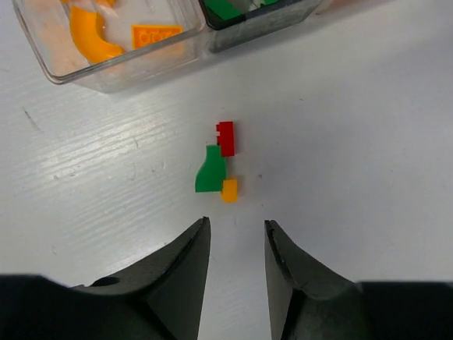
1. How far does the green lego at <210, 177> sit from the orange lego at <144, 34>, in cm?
10.0 cm.
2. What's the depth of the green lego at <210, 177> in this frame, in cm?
21.2 cm.
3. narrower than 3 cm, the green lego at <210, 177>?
Yes.
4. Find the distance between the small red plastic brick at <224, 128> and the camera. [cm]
20.9 cm.
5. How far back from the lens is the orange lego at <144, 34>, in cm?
19.2 cm.
